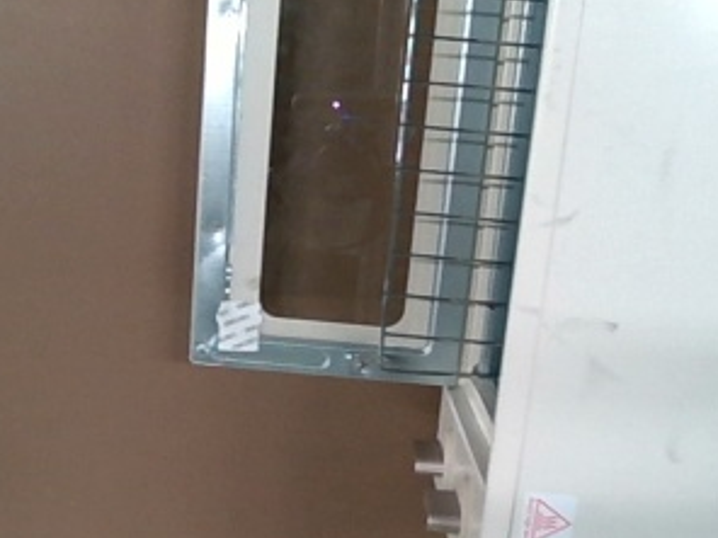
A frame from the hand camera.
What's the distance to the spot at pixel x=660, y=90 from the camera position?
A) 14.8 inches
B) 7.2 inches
A) 14.8 inches

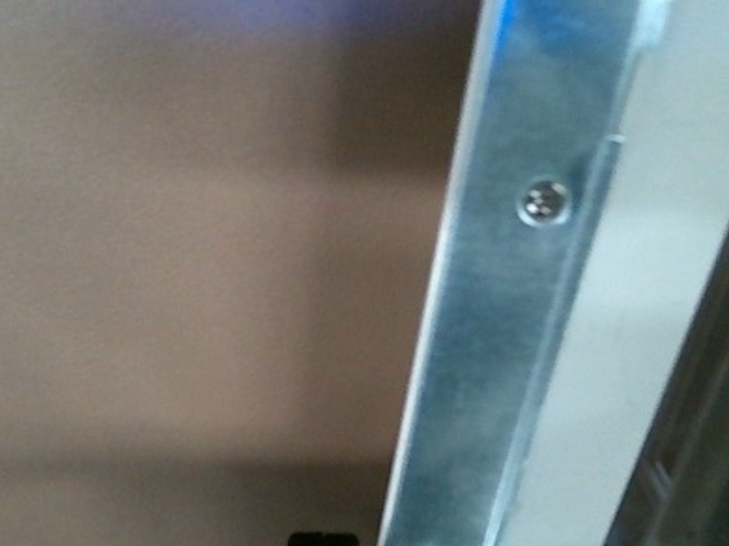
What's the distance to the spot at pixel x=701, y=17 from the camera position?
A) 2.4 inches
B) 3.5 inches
B) 3.5 inches

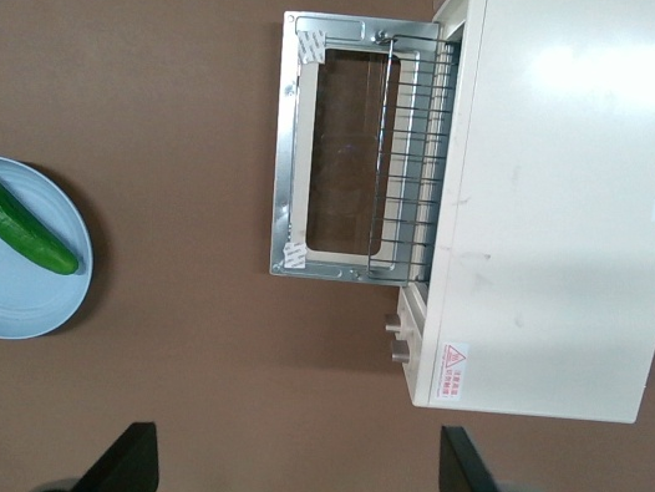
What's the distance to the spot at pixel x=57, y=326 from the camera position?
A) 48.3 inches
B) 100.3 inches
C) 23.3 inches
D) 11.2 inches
C) 23.3 inches

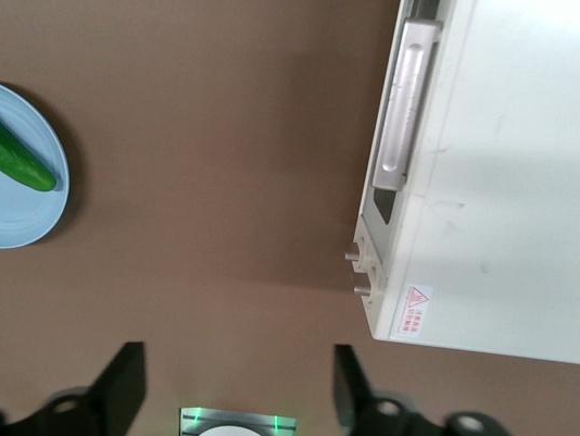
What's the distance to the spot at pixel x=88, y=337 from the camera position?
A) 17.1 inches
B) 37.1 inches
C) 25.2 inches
C) 25.2 inches

